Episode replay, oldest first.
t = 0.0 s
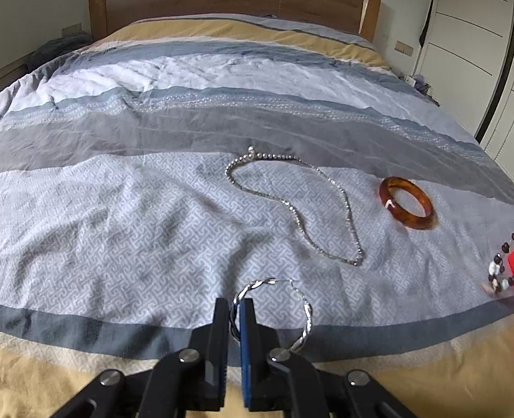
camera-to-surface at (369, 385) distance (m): 0.05
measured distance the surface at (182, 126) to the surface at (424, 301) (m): 0.33
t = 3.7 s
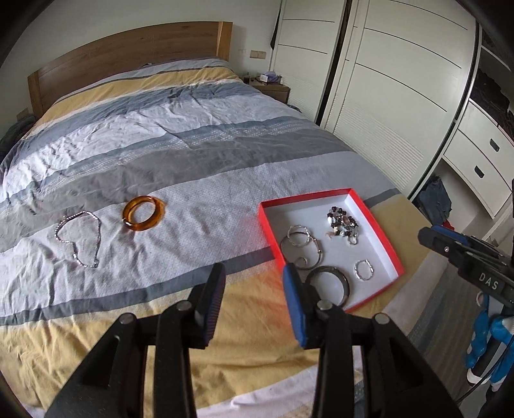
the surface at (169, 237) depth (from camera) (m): 0.29
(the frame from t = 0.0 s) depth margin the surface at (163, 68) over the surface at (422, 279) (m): 0.35
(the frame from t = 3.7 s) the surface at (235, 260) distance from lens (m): 0.28
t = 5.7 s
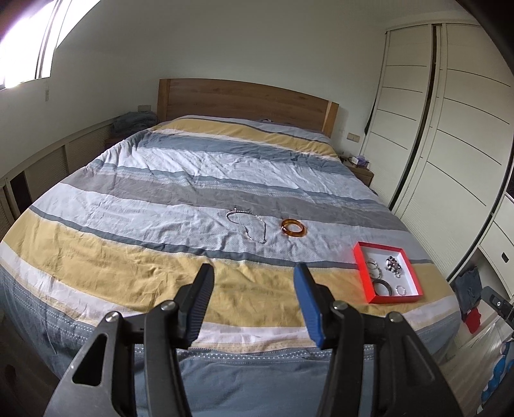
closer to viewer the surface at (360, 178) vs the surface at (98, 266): surface at (98, 266)
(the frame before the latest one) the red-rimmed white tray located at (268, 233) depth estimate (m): 0.30
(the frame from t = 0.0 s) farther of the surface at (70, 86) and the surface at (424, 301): surface at (70, 86)
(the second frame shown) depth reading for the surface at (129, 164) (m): 0.40
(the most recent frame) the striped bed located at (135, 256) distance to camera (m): 0.40
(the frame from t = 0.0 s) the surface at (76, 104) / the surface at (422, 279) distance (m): 0.59
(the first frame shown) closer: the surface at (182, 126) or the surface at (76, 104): surface at (182, 126)
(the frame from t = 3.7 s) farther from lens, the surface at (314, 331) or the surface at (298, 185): surface at (298, 185)
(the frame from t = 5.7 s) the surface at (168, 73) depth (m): 1.47
